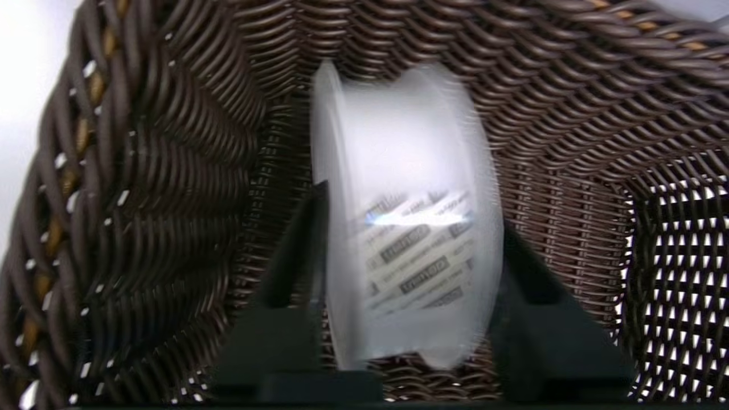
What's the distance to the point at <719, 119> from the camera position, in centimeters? Approx. 15.3 cm
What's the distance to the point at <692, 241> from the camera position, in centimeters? Approx. 19.8 cm
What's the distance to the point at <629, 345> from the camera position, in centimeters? Approx. 21.5 cm
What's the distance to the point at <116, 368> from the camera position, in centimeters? Approx. 10.5 cm
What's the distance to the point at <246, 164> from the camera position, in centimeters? Approx. 17.6 cm
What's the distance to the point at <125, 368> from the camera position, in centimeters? Approx. 11.0 cm
